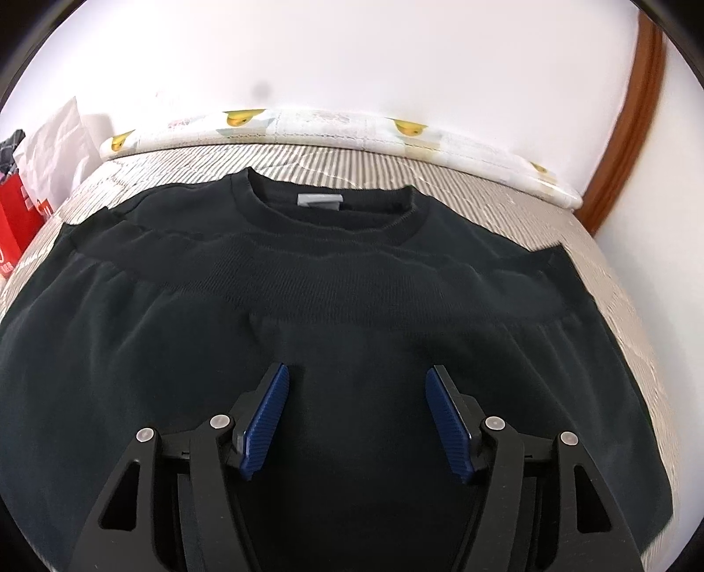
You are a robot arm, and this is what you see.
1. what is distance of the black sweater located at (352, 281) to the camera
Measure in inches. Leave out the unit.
6.1
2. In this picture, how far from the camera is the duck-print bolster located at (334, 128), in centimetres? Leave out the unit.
32.6
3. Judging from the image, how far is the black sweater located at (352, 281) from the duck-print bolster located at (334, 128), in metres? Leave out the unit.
0.284
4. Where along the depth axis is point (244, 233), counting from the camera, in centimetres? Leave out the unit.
17.9
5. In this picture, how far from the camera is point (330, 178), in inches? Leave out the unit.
11.1
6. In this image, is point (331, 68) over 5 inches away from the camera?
yes
